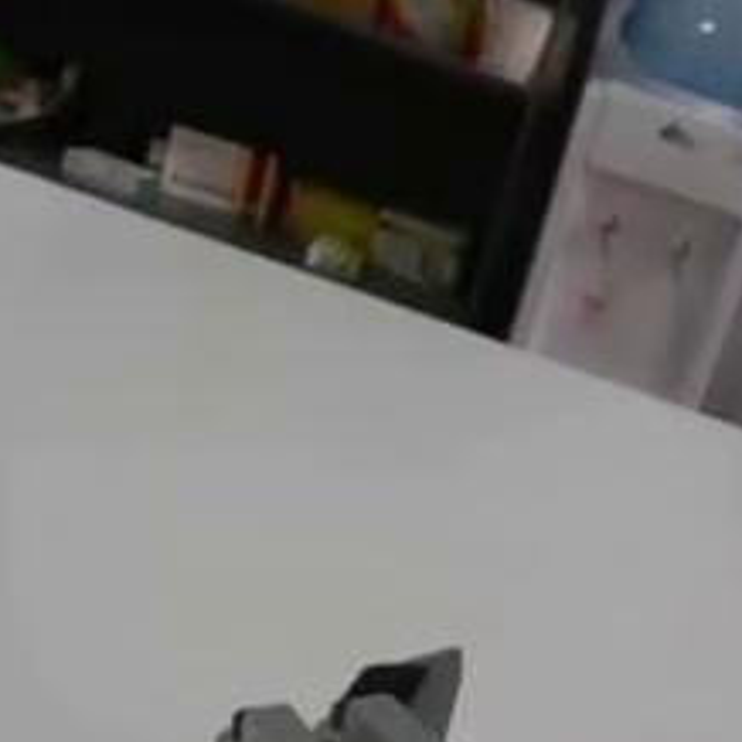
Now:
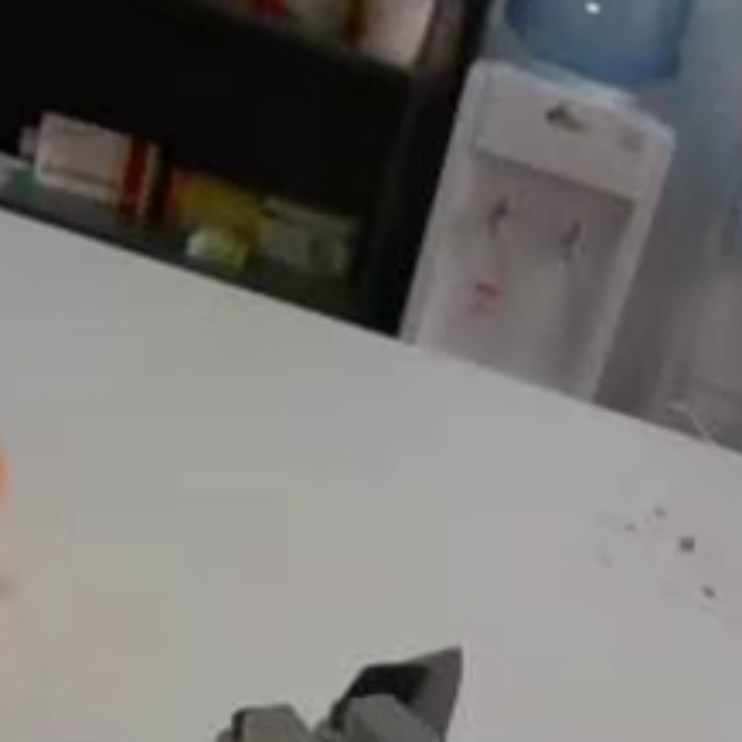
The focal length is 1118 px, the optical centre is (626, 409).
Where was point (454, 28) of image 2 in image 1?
[569, 47]
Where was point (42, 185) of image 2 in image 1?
[168, 194]
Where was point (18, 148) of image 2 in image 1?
[147, 158]
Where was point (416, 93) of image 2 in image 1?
[531, 109]
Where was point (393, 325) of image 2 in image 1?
[503, 334]
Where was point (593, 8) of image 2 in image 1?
[708, 27]
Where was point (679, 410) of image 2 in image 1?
out of view
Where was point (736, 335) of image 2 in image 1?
out of view
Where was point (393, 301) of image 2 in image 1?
[503, 312]
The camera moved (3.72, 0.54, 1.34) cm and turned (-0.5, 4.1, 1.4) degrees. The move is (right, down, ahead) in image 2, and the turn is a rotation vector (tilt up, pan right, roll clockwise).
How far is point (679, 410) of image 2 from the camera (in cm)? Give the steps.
Same point in image 1: out of view, so can't triangulate
Depth by eye ≈ 200.1 cm
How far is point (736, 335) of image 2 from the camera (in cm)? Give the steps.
Same point in image 1: out of view, so can't triangulate
Depth by eye ≈ 200.4 cm
